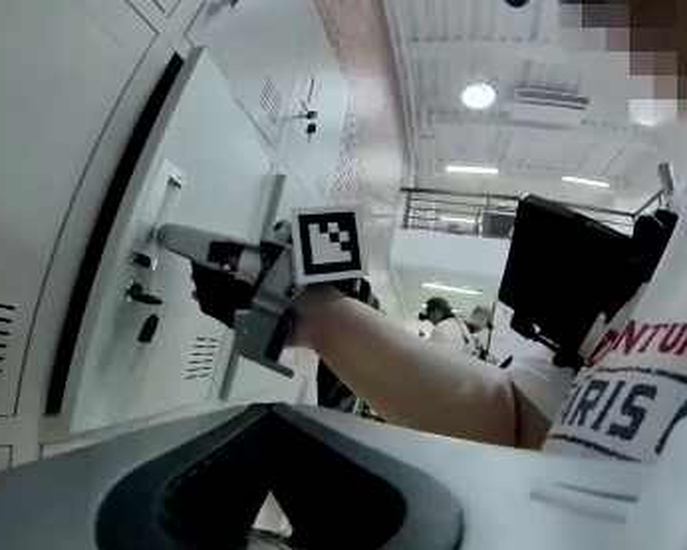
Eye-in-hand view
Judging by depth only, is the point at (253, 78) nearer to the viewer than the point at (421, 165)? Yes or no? Yes.
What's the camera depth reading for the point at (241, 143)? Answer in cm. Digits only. 40.2
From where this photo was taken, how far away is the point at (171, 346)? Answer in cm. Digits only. 32.3
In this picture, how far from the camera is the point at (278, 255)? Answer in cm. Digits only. 24.3
